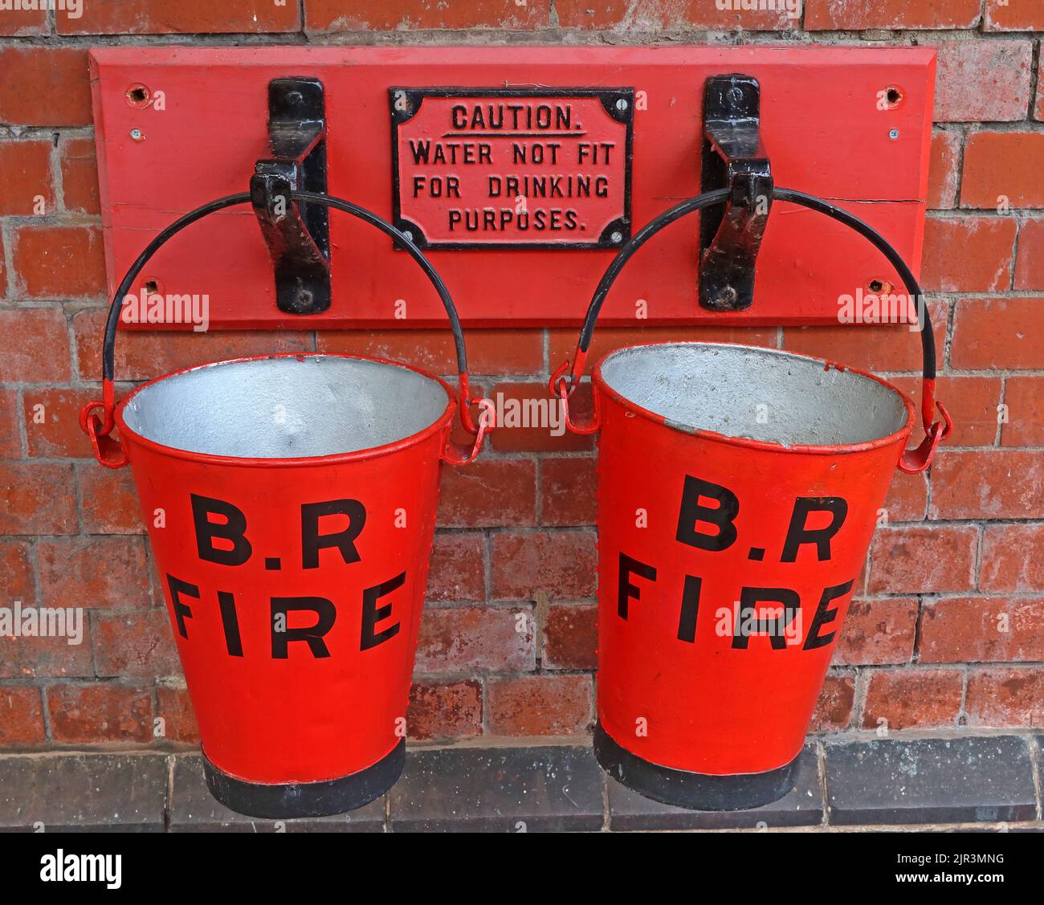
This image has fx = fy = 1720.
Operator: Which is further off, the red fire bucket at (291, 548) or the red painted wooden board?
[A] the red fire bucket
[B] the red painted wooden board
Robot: B
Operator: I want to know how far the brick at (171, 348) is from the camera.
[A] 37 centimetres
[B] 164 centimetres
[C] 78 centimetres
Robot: B
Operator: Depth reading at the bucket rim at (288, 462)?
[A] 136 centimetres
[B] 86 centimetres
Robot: A
